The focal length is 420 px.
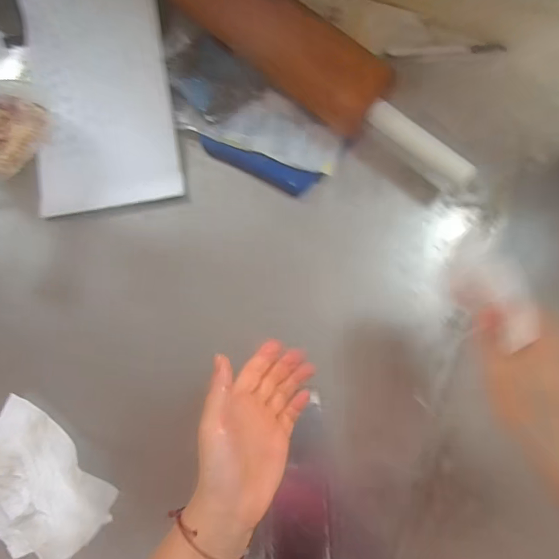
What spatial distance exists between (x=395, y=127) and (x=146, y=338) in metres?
0.360

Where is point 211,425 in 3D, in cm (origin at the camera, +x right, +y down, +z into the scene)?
(-5.0, 10.6, 30.0)

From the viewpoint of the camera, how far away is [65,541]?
43.1 centimetres

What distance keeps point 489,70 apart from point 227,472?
50.8 cm

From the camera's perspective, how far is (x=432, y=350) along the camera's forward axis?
477 millimetres

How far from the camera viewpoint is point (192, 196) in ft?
1.604

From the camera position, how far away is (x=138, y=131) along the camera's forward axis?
0.483m

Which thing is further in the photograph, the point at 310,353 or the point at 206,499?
the point at 310,353

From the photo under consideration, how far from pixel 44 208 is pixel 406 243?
1.389 ft

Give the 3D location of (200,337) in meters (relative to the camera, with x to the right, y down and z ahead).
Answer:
(-0.093, 0.068, 0.485)

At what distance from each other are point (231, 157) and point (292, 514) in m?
0.395

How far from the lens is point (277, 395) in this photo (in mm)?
369

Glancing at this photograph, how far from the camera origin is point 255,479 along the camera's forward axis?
12.21 inches

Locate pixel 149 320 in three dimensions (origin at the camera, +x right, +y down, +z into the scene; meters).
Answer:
(-0.150, 0.048, 0.471)

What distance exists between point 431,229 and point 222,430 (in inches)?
12.97

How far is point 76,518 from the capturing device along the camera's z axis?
426mm

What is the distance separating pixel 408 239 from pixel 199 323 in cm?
25.9

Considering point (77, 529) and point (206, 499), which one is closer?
point (206, 499)

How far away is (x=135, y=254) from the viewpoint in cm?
46.8

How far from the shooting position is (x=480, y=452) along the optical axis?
0.455 metres

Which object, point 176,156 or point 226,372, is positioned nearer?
point 226,372
